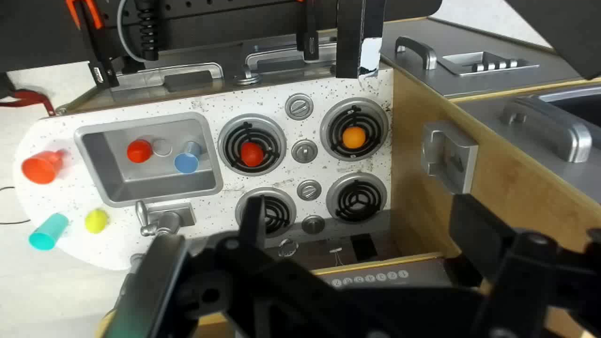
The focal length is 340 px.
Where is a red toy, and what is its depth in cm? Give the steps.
Pixel: (252, 154)
Endpoints: (240, 154), (265, 154)
Size in pixels = 265 - 240 = 25 px
True size ≈ 4.7 cm
Depth = focal length * true size / size in pixels = 340 * 4.7 / 25 = 63.9 cm
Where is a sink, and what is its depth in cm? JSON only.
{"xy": [155, 188], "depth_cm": 74.5}
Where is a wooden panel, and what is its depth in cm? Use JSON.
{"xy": [408, 169], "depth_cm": 61.6}
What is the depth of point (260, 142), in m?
0.66
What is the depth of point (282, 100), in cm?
64.4
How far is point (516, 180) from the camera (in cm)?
33.6
